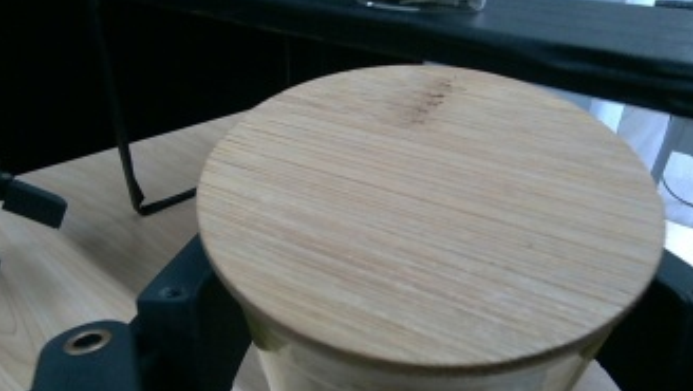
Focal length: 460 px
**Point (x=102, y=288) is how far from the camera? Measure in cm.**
36.6 cm.

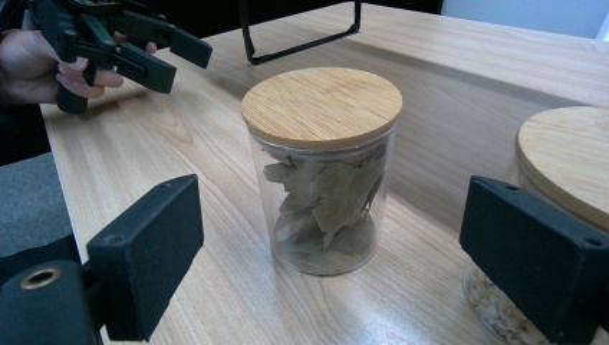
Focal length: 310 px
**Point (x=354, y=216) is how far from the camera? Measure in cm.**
14.0 cm.

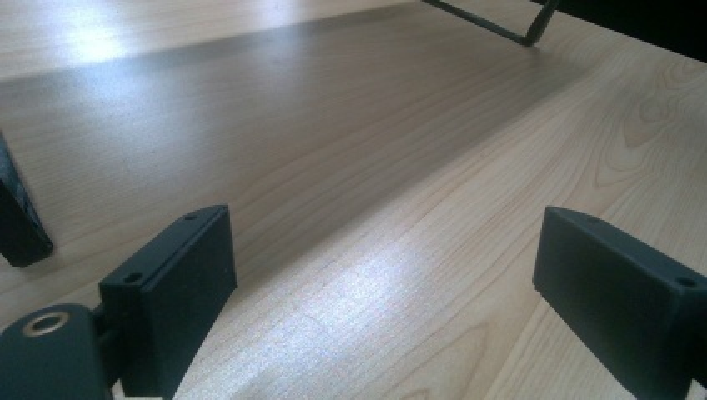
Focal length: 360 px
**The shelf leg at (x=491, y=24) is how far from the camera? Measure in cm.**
41.2 cm.

